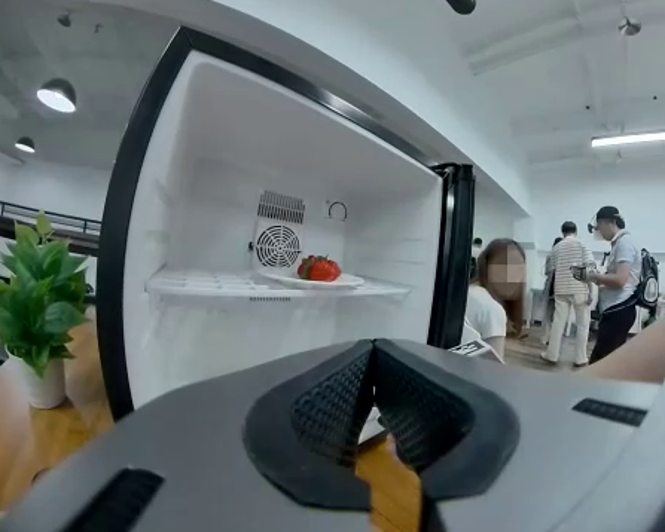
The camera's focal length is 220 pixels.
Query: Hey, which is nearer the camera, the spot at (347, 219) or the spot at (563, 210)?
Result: the spot at (347, 219)
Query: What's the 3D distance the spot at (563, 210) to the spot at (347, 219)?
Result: approx. 453 cm
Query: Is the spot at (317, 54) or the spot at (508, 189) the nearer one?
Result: the spot at (317, 54)
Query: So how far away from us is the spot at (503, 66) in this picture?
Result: approx. 138 cm
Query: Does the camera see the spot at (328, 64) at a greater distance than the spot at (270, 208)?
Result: yes
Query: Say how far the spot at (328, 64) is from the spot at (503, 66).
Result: approx. 214 cm
